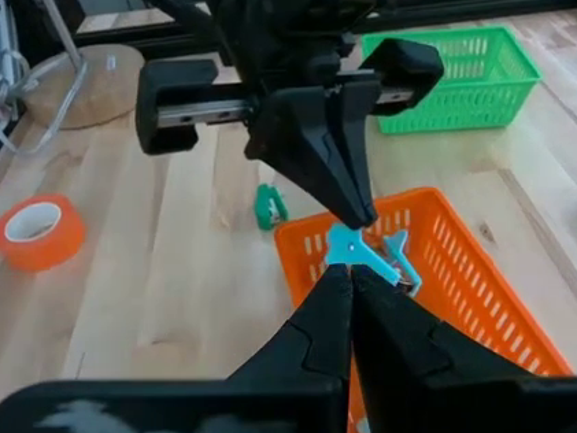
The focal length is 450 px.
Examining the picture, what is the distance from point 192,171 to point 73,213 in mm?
107

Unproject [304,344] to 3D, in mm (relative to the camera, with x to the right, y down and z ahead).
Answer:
(3, 19, 68)

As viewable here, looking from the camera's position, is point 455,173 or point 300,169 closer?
point 300,169

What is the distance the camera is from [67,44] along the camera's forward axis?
0.50 meters

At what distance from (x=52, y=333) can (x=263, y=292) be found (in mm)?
148

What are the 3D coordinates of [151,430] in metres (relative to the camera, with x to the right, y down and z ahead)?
(-0.010, 0.016, 0.035)

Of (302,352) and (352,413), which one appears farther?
(352,413)

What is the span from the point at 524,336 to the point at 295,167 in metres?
0.15

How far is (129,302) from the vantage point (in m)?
0.33

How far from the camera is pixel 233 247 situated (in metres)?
0.35

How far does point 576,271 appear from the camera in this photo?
0.30 m

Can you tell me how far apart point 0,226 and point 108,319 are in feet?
0.41

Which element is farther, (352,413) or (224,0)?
(352,413)

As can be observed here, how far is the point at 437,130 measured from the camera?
16.60 inches

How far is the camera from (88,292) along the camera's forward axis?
337 millimetres

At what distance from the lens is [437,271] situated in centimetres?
29.7

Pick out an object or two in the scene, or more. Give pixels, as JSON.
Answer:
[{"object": "teal stapler remover", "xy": [351, 248]}]

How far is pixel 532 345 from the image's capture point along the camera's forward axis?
216 mm
